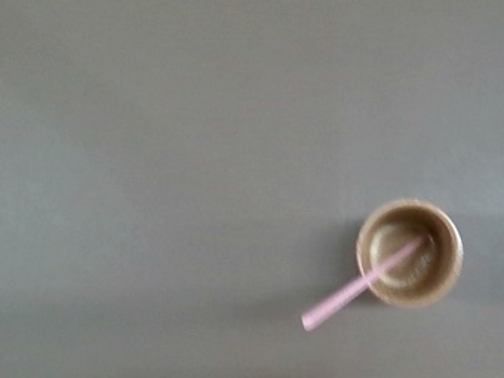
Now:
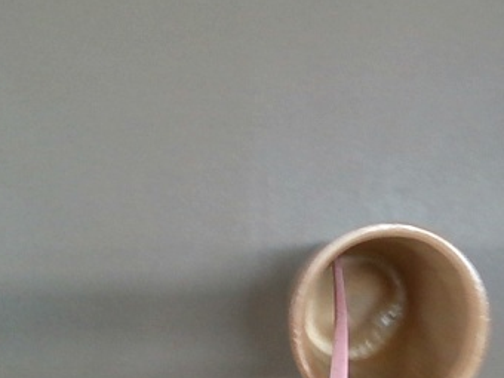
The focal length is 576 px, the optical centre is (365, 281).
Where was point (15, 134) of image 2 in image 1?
[206, 155]
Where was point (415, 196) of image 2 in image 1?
[443, 184]
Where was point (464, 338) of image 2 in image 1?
[449, 262]
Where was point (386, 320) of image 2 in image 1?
[424, 263]
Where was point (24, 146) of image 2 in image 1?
[211, 162]
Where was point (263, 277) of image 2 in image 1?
[347, 237]
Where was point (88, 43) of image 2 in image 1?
[245, 100]
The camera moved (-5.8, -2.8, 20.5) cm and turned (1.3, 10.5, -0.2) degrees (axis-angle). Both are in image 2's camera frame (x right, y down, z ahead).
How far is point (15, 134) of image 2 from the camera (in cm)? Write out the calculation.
Match in image 1: (206, 155)
Lens distortion: small
With the camera's turn undone = (206, 155) rotated by (-1.3, -10.5, 0.2) degrees = (87, 159)
Shift in x = 87 - 15 = 72 px
Pixels from centre = 87 - 365 = -278 px
Depth = (focal length * move right - pixels from centre * move ahead) / shift = (576 * (-5.8) - (-278) * 20.5) / 72 = (-3340.8 - (-5699)) / 72 = 2358.2 / 72 = 32.8 cm
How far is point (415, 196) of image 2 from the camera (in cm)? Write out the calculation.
Match in image 1: (443, 184)
Lens distortion: small
With the camera's turn undone = (443, 184) rotated by (-1.3, -10.5, 0.2) degrees = (337, 198)
Shift in x = 337 - 415 = -78 px
Pixels from centre = 337 - 365 = -28 px
Depth = (focal length * move right - pixels from centre * move ahead) / shift = (576 * (-5.8) - (-28) * 20.5) / (-78) = (-3340.8 - (-574)) / (-78) = -2766.8 / (-78) = 35.5 cm
